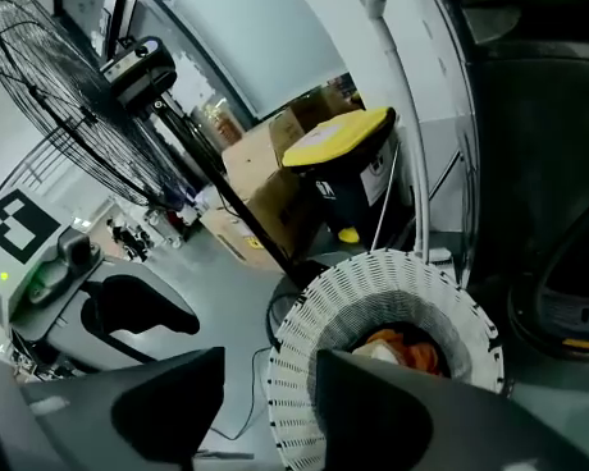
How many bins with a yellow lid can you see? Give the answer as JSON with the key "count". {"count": 1}
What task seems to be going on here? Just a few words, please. Handling cloth items in a basket
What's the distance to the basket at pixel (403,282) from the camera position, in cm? Around 41.9 cm.
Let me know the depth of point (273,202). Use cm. Around 94.7 cm.
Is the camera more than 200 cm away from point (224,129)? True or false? False.
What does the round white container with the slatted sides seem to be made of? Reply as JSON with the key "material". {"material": "woven plastic"}
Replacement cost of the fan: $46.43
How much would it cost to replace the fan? Replacing the fan would cost $46.43.
